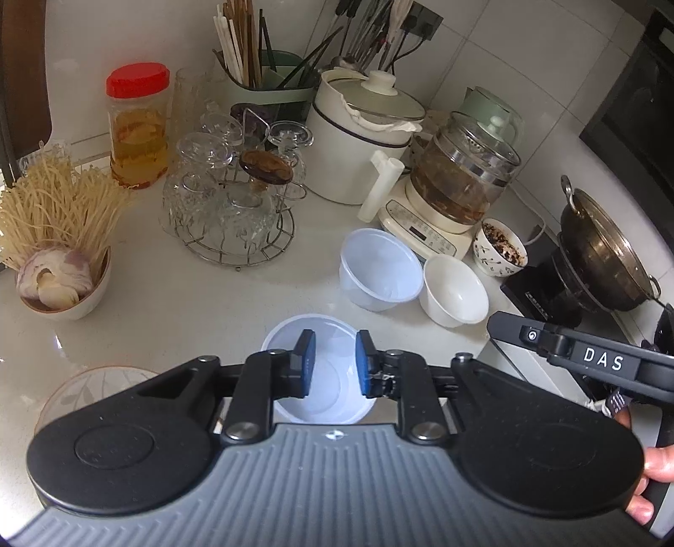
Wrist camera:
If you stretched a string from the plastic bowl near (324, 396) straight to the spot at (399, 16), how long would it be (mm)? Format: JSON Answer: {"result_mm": 595}
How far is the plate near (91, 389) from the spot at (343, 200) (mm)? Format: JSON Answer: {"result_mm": 440}
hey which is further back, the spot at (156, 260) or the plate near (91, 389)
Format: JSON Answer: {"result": "spot at (156, 260)"}
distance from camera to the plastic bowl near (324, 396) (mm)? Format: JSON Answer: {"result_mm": 311}
